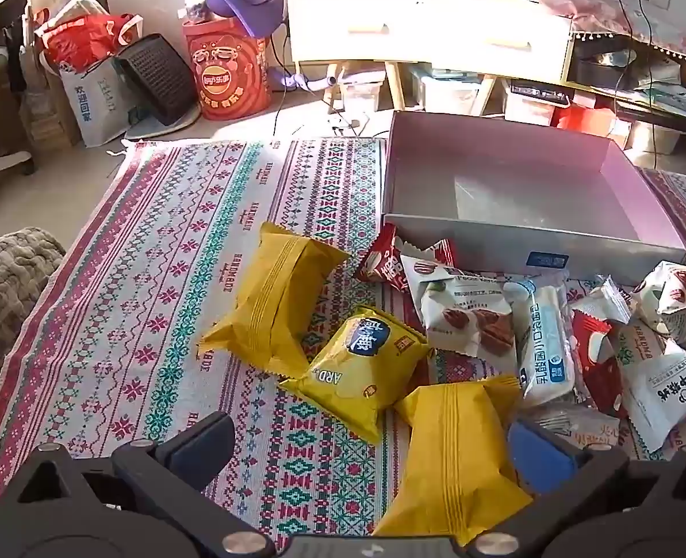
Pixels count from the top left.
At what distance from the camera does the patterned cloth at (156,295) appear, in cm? 31.2 cm
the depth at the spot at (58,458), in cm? 7.6 cm
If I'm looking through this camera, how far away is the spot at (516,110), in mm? 1162 mm
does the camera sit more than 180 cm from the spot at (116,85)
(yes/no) No
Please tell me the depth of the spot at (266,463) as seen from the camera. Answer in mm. 219 mm
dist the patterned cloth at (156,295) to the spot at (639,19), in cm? 137.4 cm
